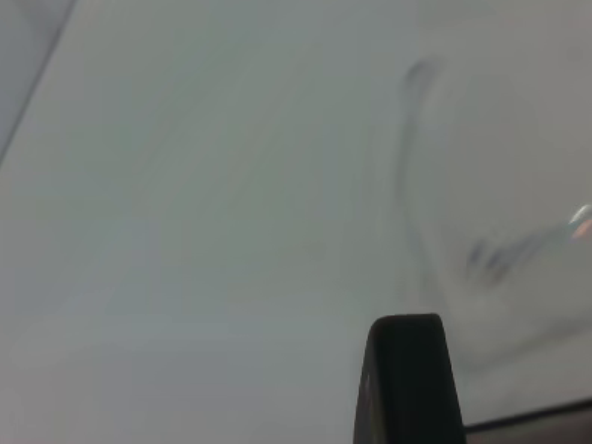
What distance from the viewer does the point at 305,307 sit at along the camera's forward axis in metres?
0.37

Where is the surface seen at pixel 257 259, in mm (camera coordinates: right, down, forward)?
(-17, 16, 397)

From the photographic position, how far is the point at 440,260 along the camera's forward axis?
0.36 metres

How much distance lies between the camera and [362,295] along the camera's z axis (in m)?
0.37

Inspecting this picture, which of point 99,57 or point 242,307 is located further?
point 99,57

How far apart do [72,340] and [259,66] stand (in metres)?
0.17

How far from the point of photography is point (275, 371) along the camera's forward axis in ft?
1.19

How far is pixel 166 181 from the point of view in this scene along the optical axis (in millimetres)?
446

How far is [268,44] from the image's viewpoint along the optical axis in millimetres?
475

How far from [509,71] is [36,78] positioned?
276 millimetres

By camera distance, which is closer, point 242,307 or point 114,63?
point 242,307

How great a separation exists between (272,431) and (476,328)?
85 millimetres

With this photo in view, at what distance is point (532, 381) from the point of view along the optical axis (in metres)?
0.32

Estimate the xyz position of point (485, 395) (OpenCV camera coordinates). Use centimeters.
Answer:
(6.4, 6.0, 32.3)

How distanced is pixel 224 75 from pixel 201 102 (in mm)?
20

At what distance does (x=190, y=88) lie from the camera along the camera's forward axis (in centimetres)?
47.9
